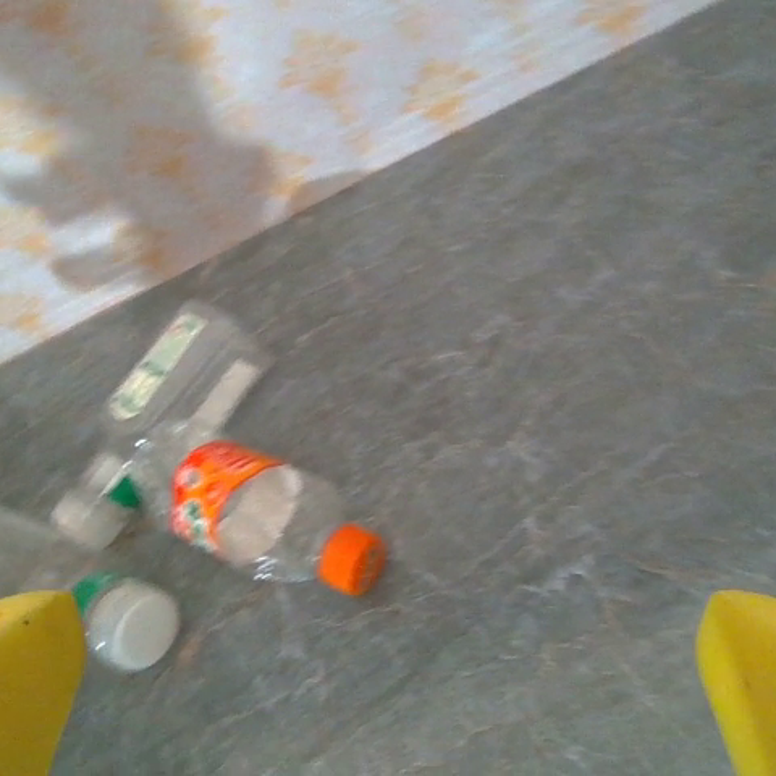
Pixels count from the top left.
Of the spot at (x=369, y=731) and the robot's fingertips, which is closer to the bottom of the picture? the spot at (x=369, y=731)
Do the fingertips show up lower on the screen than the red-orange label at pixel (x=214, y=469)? yes
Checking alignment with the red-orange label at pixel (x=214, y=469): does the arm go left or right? left
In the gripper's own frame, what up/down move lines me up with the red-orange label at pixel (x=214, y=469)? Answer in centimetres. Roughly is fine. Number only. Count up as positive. -11
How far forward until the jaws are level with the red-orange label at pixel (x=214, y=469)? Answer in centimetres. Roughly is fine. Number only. 21
